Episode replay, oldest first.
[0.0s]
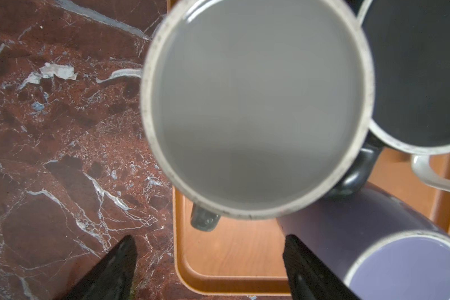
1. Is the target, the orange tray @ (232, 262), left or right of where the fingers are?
right
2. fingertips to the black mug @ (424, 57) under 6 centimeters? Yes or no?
no
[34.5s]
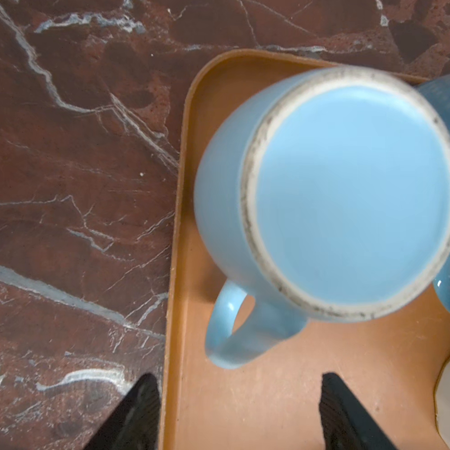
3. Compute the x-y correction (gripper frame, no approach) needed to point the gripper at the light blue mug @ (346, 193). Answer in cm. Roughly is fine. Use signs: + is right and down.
(3, -6)
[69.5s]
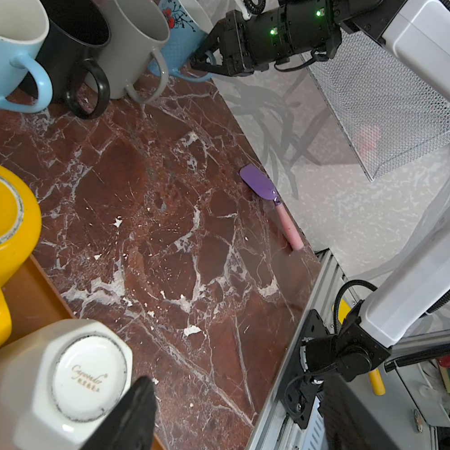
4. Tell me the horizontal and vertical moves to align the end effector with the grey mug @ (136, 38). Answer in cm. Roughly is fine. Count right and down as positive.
(-12, -11)
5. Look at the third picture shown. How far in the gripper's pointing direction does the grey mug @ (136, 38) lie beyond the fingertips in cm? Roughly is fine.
36
